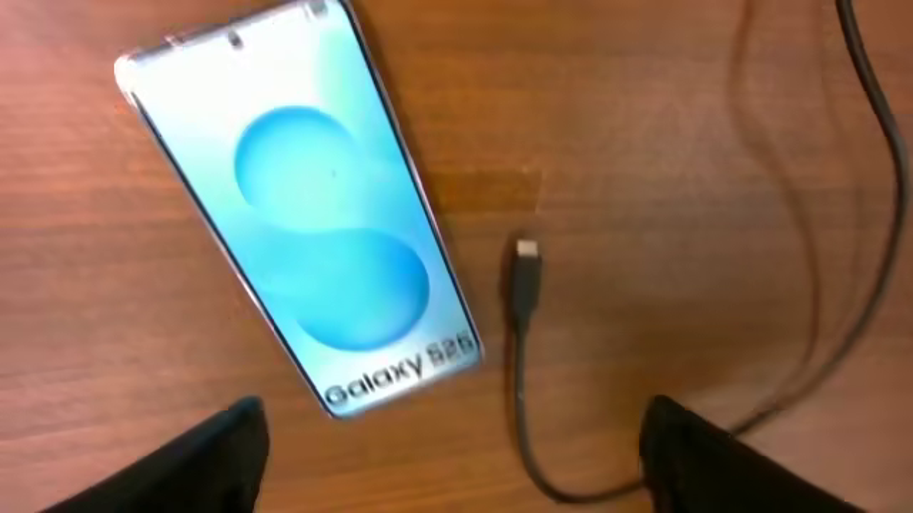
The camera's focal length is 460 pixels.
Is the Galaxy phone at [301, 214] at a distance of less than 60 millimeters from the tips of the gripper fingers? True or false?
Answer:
false
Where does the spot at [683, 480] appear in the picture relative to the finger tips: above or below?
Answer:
below
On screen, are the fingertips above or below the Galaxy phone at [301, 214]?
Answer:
below
